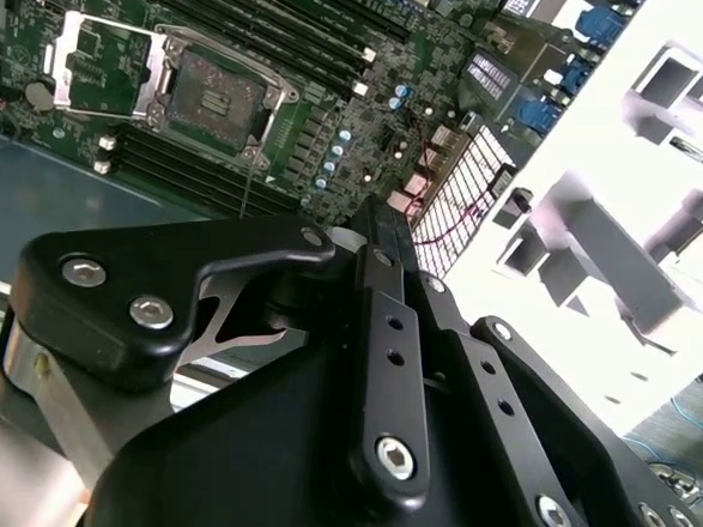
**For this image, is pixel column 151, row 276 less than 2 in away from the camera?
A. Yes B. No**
B. No

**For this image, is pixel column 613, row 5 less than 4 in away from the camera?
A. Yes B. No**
B. No

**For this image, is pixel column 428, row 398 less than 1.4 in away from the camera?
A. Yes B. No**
B. No

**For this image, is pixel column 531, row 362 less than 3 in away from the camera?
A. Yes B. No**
B. No

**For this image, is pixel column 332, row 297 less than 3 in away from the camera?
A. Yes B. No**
B. No

